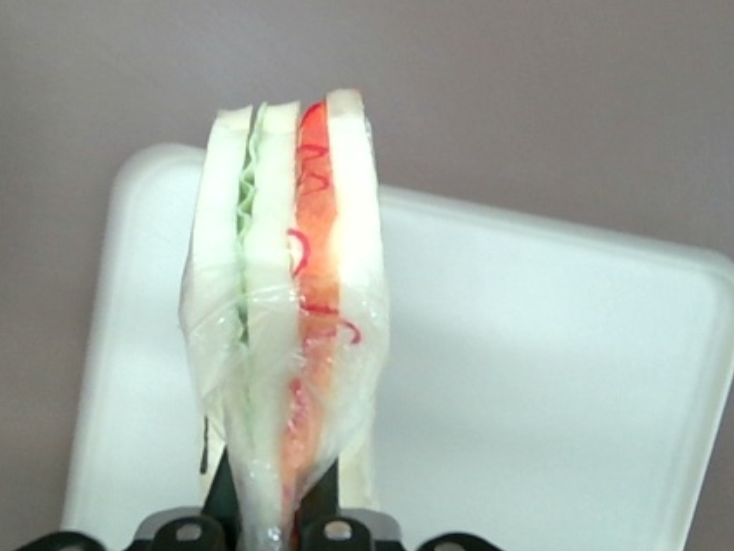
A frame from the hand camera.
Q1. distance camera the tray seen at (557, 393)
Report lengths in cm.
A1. 42.2cm from the camera.

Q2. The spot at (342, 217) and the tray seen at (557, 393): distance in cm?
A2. Close to 29.2cm.

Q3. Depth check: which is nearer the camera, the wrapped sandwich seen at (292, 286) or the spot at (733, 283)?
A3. The wrapped sandwich seen at (292, 286).

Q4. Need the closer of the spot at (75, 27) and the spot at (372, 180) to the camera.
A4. The spot at (372, 180) is nearer.

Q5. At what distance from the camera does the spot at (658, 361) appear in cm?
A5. Depth: 42.7cm.

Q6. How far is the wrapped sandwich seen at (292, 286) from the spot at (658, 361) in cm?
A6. Straight line: 33.8cm.

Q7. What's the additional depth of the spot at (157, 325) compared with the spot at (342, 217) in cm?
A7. Roughly 21.6cm.

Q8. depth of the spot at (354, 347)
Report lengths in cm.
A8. Estimated at 15.2cm.

